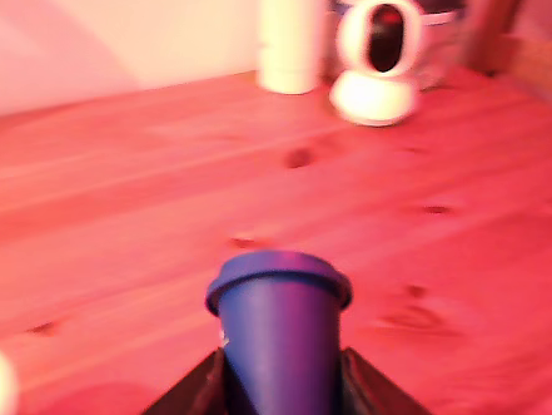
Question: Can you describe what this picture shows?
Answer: A gripper holds a blue, cup-shaped object with a rimmed end over a reddish wooden table, with white objects standing in the background.

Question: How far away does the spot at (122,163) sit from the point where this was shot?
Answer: Approximately 51.0 centimeters.

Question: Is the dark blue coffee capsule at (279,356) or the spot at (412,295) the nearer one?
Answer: The dark blue coffee capsule at (279,356).

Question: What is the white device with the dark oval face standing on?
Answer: The wooden table

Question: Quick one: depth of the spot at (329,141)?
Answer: Approximately 56.1 centimeters.

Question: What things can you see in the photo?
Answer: A blue capsule held by dark gripper fingers, a wooden table, a white device with a dark oval face, and a white cylinder.

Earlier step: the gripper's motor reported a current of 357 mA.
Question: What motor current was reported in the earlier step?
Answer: 357 mA

